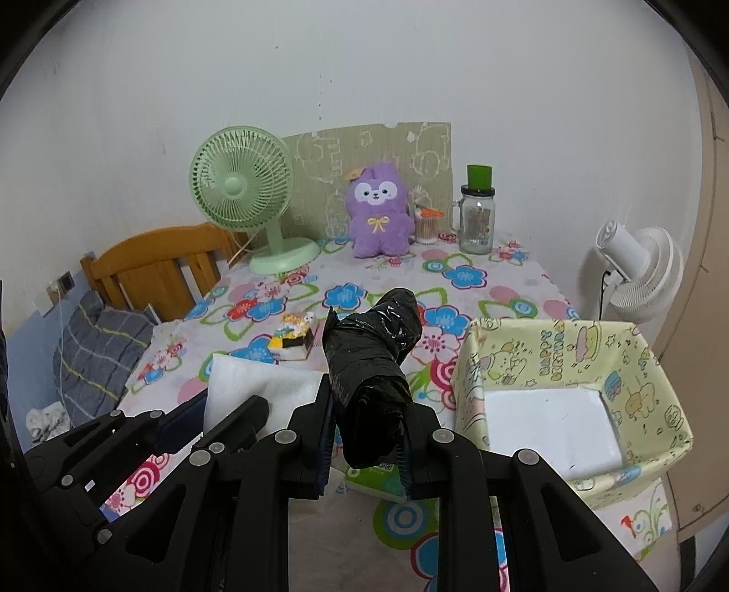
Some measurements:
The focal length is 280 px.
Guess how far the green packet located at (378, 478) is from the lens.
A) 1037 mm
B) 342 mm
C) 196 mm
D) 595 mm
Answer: C)
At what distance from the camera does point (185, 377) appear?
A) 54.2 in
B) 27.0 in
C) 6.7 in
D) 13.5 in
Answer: D)
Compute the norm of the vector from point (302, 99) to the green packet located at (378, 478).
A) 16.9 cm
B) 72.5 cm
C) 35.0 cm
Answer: B)
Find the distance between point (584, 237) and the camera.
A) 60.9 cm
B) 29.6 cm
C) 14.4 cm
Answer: A)
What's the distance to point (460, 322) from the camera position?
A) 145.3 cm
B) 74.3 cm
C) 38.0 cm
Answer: C)
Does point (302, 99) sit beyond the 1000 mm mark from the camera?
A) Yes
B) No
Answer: B)
